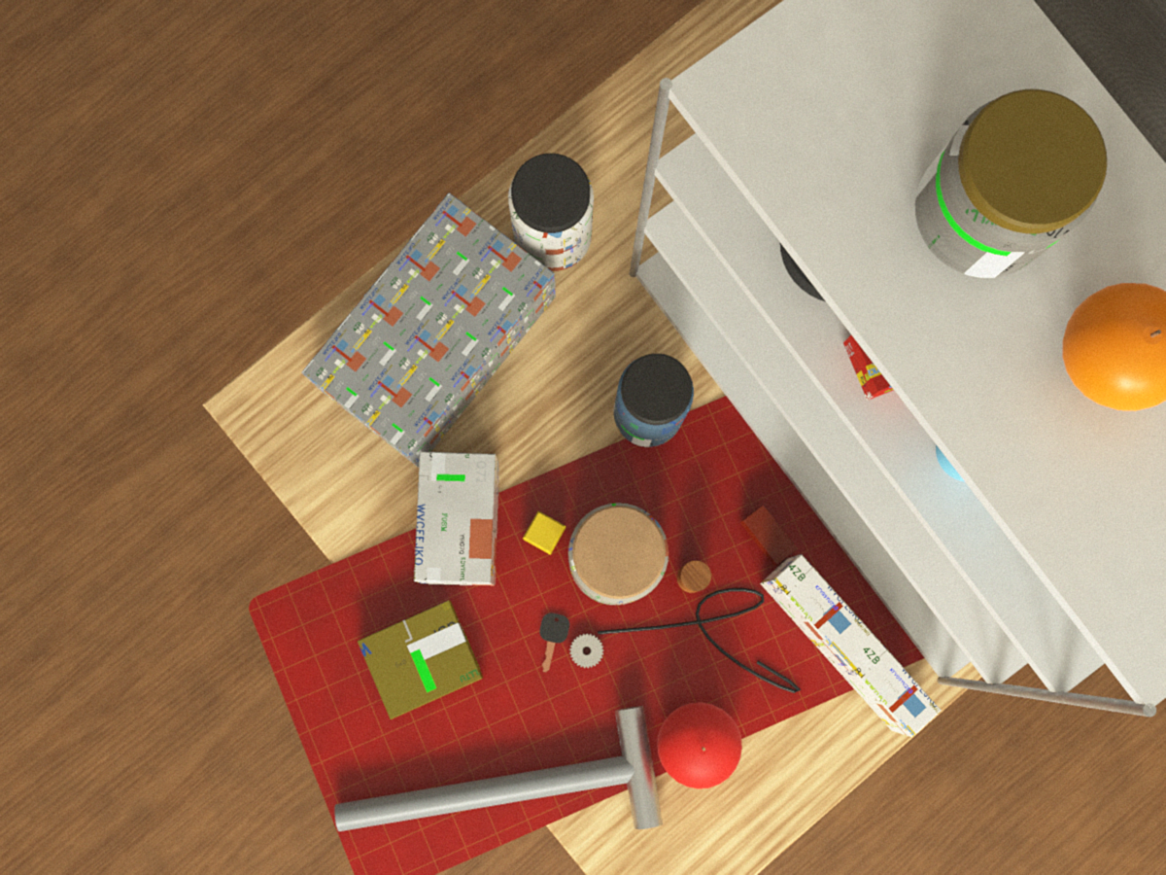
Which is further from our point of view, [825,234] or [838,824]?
[838,824]

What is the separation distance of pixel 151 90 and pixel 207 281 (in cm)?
32.1

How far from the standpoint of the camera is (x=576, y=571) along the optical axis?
130.6cm

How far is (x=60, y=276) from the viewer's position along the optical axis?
228.3 cm

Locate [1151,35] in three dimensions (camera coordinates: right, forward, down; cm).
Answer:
(50.3, 130.7, -35.5)

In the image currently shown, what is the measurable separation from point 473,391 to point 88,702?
109.9cm

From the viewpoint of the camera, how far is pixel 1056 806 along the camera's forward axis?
2192mm

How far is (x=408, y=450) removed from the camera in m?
1.342

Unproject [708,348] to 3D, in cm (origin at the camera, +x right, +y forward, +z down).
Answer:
(12.2, 144.0, -8.7)

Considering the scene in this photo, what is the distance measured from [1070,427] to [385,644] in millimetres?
703

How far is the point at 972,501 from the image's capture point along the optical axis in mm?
1088

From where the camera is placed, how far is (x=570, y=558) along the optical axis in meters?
1.318

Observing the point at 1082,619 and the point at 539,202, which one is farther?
the point at 539,202

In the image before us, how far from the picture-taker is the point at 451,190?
2305 mm

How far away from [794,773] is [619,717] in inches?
6.94

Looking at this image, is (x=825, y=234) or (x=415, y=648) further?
(x=415, y=648)

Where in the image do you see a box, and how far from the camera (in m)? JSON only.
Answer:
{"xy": [432, 329], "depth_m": 1.356}

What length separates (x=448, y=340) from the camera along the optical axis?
135.5 cm
